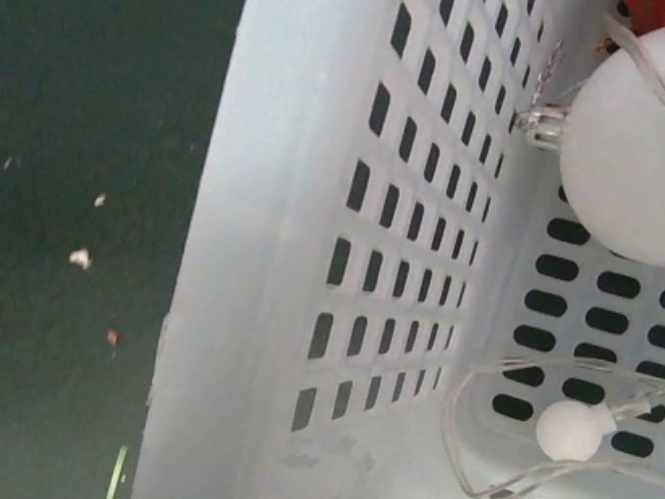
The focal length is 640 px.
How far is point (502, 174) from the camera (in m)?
0.15
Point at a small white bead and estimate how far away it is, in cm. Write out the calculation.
Pixel: (567, 428)
Endpoints: (536, 430), (612, 430)
Span in pixels = 612 - 536 = 76 px
Physical span ≈ 1.9 cm
Distance = focal length · physical span / span in pixels = 640 · 1.9 / 76 = 16.0 cm
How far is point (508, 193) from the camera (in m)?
0.16
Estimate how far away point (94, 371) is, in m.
0.19
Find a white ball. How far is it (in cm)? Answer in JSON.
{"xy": [649, 174], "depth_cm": 11.4}
